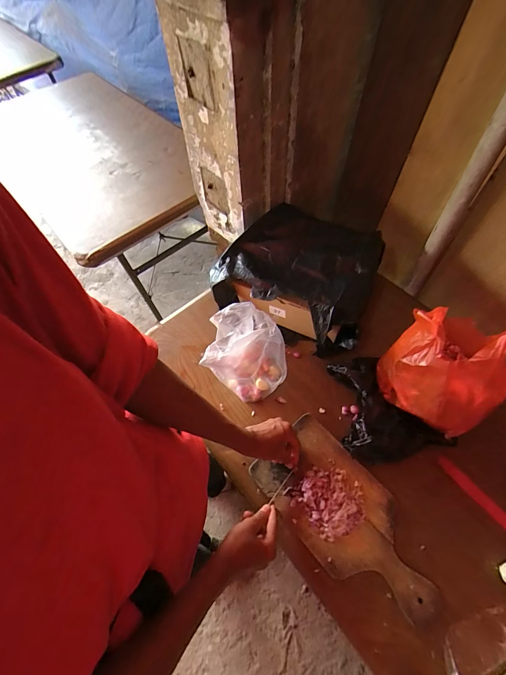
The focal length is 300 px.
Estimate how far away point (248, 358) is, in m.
0.531
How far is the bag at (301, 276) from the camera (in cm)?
72.0
